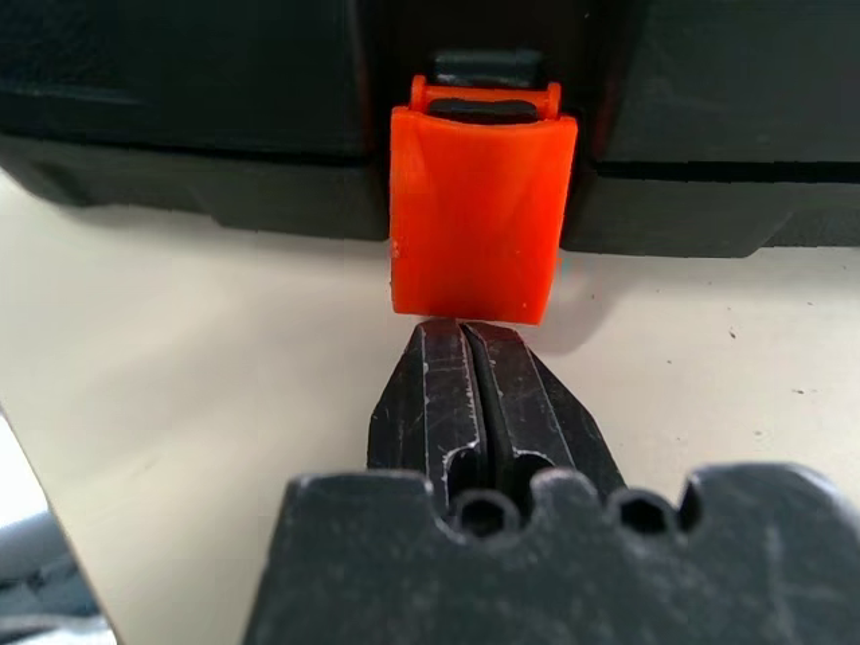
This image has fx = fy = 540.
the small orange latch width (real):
2.6 cm
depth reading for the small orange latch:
7.9 cm
